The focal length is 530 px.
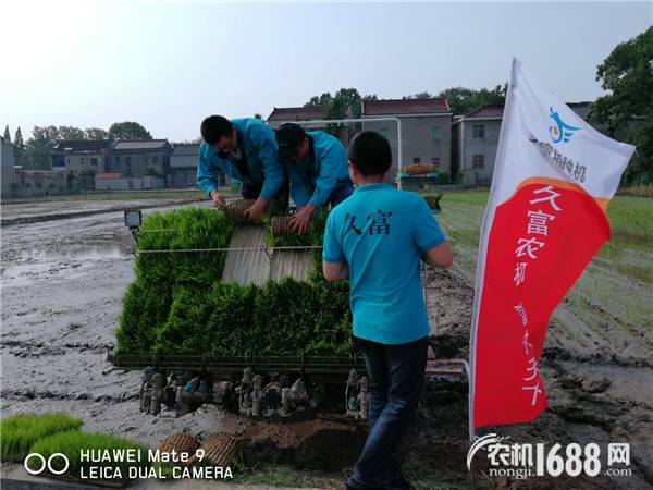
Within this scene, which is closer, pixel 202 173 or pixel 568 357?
pixel 202 173

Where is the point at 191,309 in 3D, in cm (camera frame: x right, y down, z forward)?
(-99, 47, 384)

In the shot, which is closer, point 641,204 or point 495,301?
point 495,301

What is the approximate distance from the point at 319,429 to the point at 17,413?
118 inches

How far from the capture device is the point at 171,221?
14.1ft

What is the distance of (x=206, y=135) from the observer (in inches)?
152

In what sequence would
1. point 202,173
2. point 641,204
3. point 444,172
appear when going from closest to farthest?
point 202,173 → point 641,204 → point 444,172

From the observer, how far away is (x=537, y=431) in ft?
13.3

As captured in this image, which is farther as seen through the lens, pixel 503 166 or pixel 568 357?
pixel 568 357

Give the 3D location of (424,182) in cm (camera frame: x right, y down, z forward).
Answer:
(105, -67, 564)

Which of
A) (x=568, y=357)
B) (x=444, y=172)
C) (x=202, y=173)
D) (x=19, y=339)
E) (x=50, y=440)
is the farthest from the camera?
(x=444, y=172)

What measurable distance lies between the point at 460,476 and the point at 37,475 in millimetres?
2593

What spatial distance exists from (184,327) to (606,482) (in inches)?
117

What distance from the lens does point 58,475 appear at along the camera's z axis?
10.2ft

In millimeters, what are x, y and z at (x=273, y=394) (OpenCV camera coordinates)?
(-360, 1021, 3600)

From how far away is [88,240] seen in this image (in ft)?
61.7

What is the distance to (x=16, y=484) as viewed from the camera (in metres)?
3.12

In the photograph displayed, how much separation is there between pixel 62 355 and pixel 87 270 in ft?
21.5

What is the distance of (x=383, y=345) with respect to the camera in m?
2.70

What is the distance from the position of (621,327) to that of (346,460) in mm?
4488

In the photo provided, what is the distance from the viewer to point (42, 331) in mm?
7832

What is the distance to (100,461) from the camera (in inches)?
124

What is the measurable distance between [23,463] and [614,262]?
10235 mm
